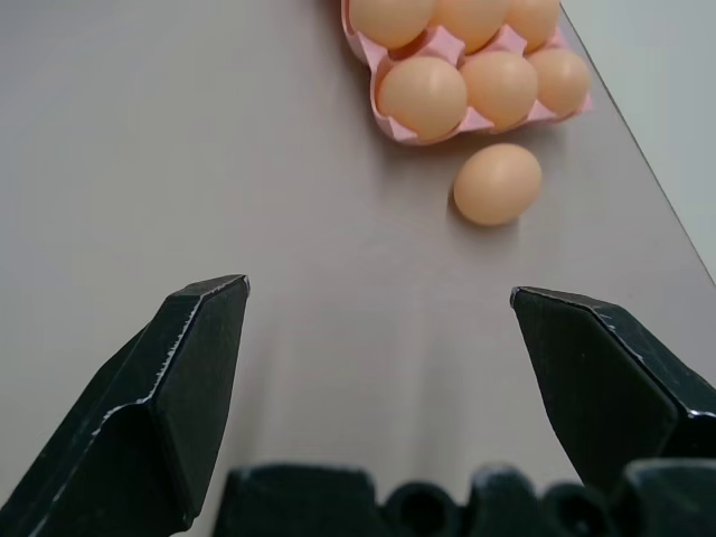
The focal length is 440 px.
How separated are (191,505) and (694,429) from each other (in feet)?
0.235

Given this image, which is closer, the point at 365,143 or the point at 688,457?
the point at 688,457

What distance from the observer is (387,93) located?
0.681 feet

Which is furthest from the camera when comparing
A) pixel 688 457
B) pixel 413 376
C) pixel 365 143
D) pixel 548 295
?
pixel 365 143

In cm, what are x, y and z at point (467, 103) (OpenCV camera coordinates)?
(5.5, -7.8, 21.1)

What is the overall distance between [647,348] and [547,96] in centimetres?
20.6

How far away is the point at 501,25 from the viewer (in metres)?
0.237

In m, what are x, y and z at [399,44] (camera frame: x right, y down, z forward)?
(0.023, -0.109, 0.214)

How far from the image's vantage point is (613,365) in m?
0.068

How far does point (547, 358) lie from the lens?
88mm

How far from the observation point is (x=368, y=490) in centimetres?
5.5

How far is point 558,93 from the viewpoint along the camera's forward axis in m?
0.234

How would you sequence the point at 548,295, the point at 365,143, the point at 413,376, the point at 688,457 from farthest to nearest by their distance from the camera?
the point at 365,143, the point at 413,376, the point at 548,295, the point at 688,457

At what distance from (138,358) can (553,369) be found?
0.242ft

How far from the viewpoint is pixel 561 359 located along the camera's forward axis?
0.082m

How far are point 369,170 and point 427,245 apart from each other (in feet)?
0.157

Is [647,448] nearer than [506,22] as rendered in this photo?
Yes

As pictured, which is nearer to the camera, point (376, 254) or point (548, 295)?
point (548, 295)

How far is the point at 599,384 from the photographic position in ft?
0.234

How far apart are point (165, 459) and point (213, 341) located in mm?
22

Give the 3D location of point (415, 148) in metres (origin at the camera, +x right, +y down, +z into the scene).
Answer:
(0.034, -0.064, 0.237)

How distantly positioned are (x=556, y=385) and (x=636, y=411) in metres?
0.021

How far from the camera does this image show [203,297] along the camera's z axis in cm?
7.6
